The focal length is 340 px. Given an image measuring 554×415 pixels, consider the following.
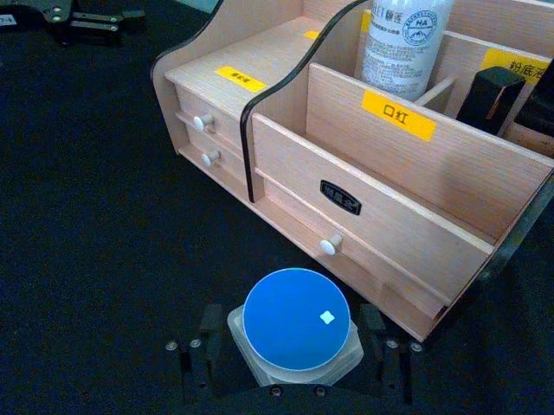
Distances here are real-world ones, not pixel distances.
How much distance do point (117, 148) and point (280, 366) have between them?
0.962 ft

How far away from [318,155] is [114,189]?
0.209 m

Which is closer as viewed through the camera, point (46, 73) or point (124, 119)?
point (124, 119)

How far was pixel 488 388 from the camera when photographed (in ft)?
0.635

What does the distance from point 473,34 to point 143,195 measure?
29.9 cm

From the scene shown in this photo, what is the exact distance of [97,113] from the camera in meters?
0.398

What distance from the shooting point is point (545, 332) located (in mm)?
212

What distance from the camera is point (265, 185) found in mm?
277

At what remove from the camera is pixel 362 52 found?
272mm

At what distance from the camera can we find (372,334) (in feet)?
0.466

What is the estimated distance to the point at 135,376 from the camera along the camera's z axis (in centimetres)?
20.7

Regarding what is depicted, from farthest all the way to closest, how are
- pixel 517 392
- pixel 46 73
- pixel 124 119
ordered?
1. pixel 46 73
2. pixel 124 119
3. pixel 517 392

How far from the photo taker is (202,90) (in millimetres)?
263

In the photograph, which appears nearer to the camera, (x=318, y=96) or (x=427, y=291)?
(x=427, y=291)

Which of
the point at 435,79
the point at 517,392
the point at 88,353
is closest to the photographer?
the point at 517,392

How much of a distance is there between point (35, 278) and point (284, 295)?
0.201 metres

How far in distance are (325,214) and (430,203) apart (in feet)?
0.234

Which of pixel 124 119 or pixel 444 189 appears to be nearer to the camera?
pixel 444 189

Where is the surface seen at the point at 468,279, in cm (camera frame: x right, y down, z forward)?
(9.4, 3.5, 16.4)

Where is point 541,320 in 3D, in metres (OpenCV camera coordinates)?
(0.171, 0.072, 0.217)

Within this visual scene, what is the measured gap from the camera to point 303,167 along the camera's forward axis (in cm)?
21.5

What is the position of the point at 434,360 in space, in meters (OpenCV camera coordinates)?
(0.097, 0.093, 0.206)

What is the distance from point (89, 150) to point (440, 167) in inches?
13.06
